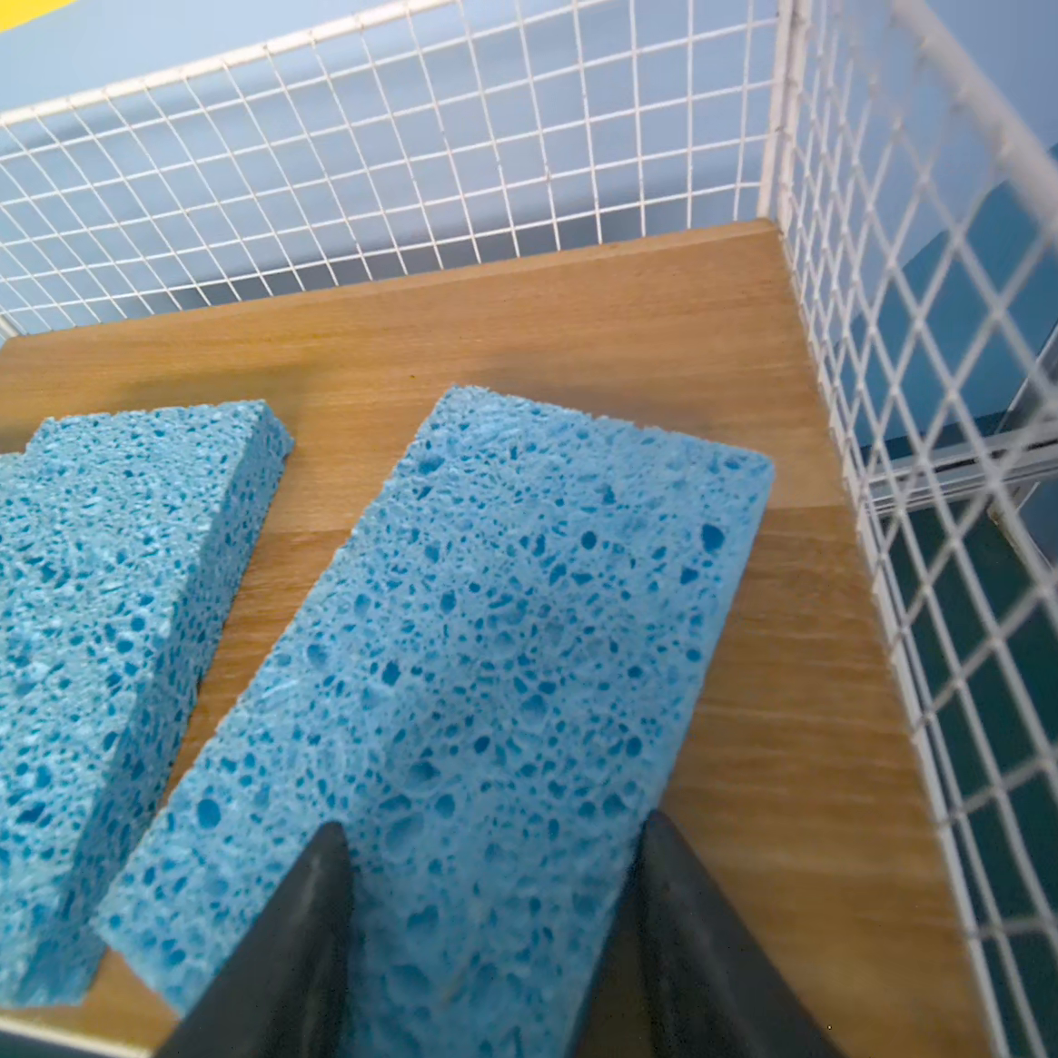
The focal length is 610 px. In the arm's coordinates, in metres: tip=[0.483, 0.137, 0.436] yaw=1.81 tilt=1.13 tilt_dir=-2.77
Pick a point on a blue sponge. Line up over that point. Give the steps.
Blue sponge: at (467, 706)
Going straight down, the gripper lands at: (479, 863)
Error right in the image ≈ -0.001 m
Error up in the image ≈ 0.022 m
Image right, in the arm's axes = (cos(yaw), sin(yaw)) = (cos(1.81), sin(1.81)) = (-0.237, 0.972)
Image up, in the arm's axes = (-sin(yaw), cos(yaw)) = (-0.972, -0.237)
Move = error right × image right + error up × image up = -0.001 × (-0.237, 0.972) + 0.022 × (-0.972, -0.237) = (-0.021, -0.006) m
Goal = tip + move = (0.483, 0.137) + (-0.021, -0.006) = (0.462, 0.131) m
Distance to move = √((-0.021)² + (-0.006)²) = 0.022 m
Lined up before the move (within 0.02 m)? 0.022 ≥ 0.02, so no
